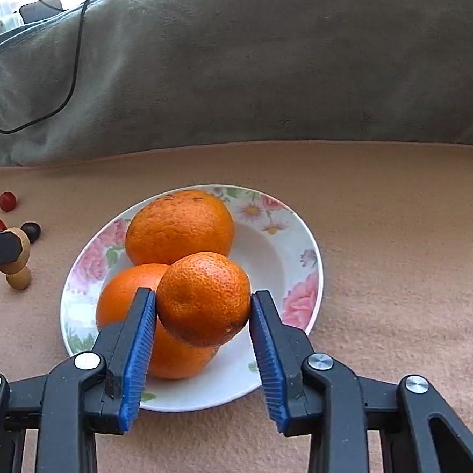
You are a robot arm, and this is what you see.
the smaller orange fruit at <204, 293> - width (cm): 3.3
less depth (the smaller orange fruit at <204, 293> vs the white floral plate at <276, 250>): smaller orange fruit
